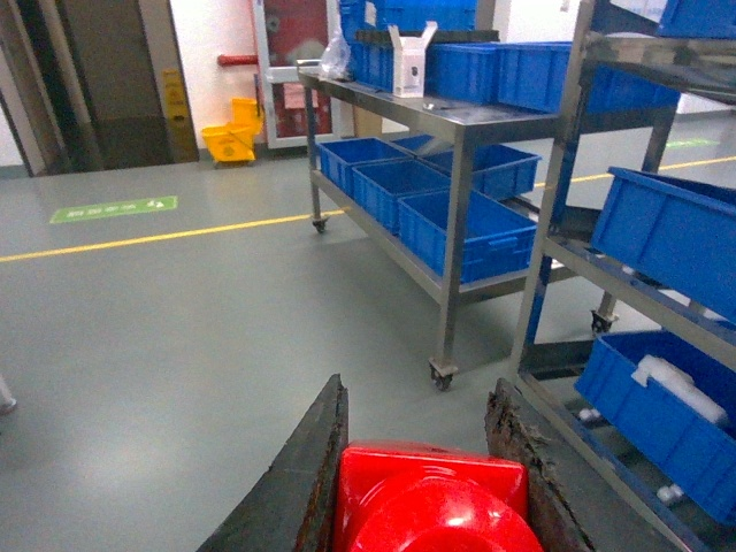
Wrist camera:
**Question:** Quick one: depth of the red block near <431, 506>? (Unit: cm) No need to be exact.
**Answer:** about 7 centimeters

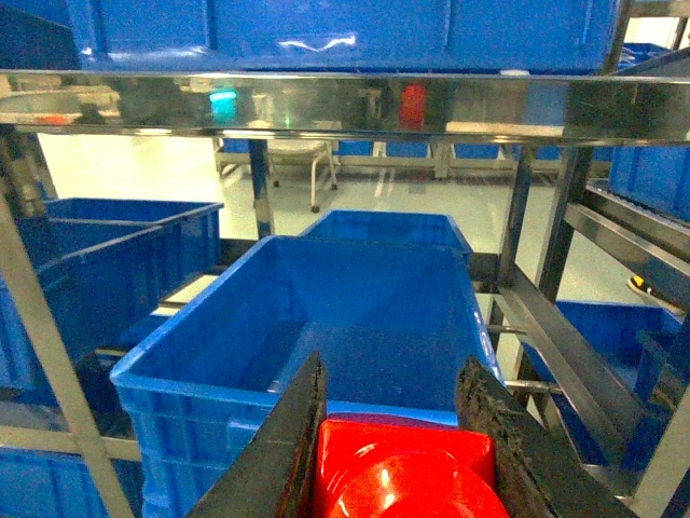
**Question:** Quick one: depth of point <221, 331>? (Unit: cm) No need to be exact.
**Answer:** about 54 centimeters

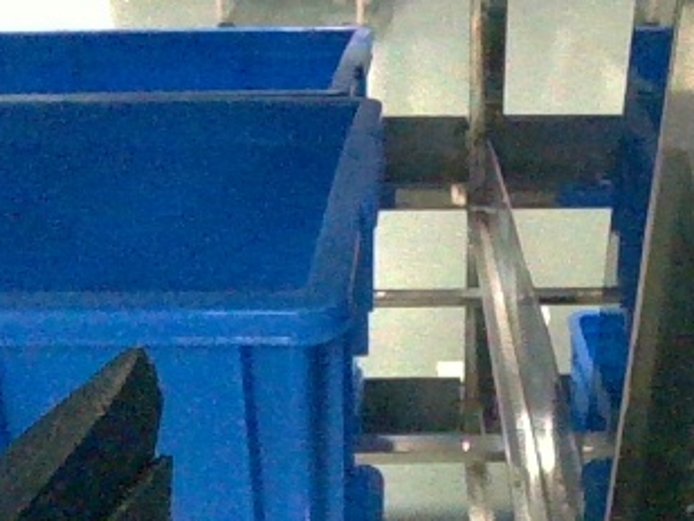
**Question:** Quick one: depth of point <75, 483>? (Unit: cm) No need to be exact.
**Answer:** about 8 centimeters

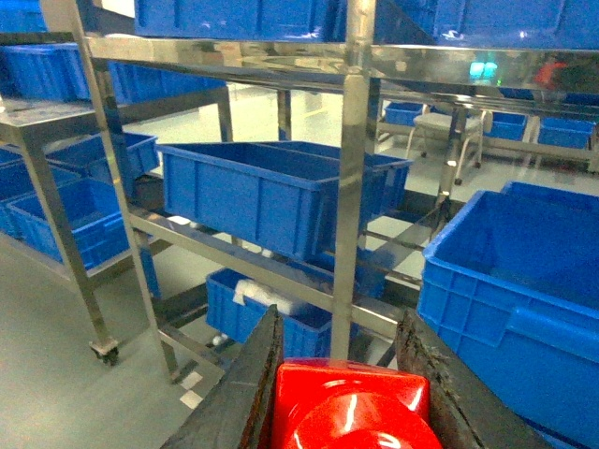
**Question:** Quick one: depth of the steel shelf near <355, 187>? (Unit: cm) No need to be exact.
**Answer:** about 56 centimeters

